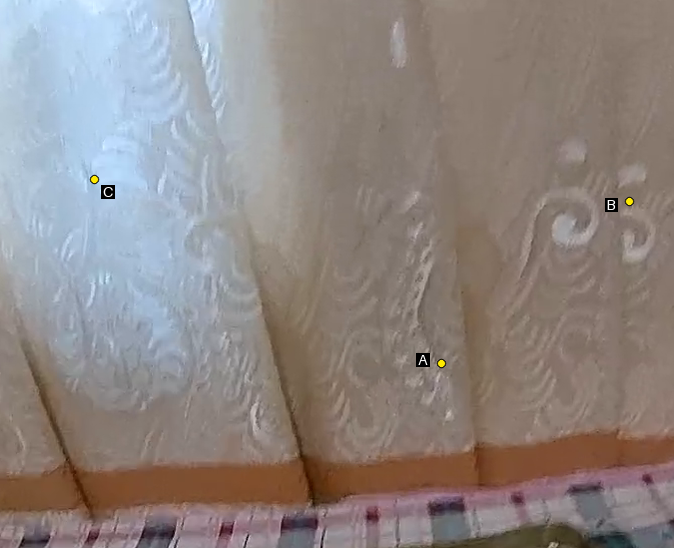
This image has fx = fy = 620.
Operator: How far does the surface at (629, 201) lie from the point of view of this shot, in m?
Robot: 0.301 m.
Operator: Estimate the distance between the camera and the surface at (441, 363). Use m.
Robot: 0.329 m.
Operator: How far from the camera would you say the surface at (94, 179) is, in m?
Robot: 0.301 m.
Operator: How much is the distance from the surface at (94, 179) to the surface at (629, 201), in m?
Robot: 0.279 m.
